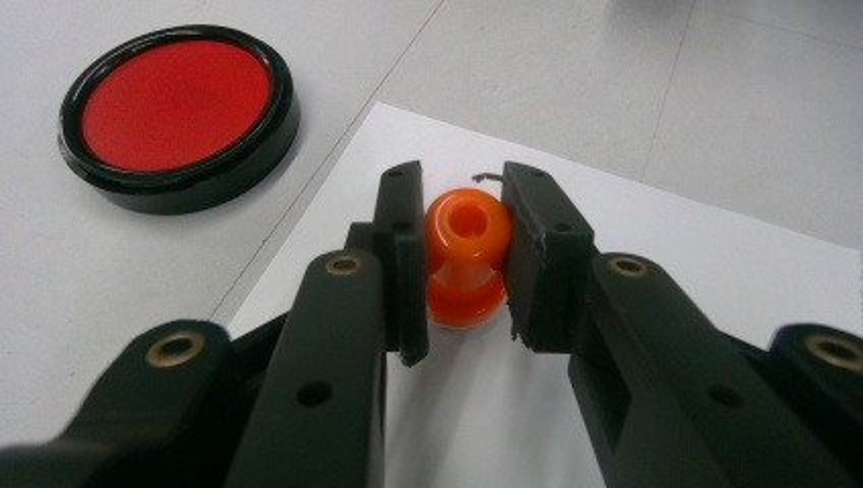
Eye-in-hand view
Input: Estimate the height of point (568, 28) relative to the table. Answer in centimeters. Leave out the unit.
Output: 0.0
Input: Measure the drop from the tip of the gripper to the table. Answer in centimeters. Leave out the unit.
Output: 1.7
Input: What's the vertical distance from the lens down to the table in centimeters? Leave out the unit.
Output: 11.0
